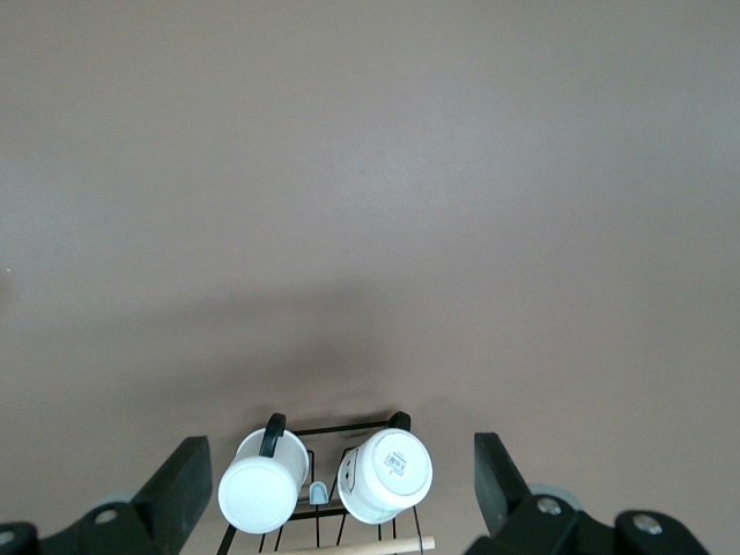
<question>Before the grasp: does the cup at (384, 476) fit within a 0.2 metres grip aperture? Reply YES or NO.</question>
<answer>YES</answer>
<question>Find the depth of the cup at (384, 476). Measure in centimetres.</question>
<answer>about 48.8 centimetres</answer>
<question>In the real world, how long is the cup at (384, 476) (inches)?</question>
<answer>about 4.6 inches</answer>
